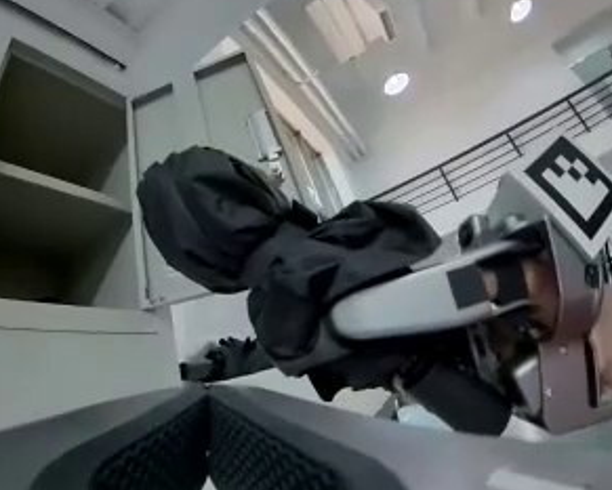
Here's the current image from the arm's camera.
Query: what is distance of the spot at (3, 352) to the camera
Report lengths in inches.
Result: Depth: 7.8in.
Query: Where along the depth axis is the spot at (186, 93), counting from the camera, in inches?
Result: The camera is 19.7in from the spot at (186, 93).
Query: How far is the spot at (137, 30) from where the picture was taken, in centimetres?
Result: Its depth is about 124.8cm.
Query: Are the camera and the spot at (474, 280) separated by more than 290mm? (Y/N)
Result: N
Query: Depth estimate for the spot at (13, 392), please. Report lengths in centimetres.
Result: It's about 19.5cm away.
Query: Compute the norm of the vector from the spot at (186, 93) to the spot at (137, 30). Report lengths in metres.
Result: It's about 1.259m.
